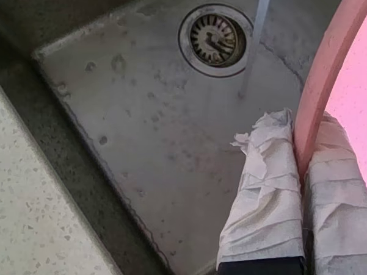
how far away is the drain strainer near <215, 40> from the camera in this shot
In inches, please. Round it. Roughly 23 in from the viewpoint.
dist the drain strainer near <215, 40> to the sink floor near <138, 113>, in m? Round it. ~0.15 m
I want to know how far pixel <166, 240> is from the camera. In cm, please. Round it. I'd say 50 cm.
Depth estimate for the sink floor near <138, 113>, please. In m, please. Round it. That's 0.54 m.
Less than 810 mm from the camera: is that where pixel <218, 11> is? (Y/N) Y
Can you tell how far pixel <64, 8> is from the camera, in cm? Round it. Estimated at 52 cm.
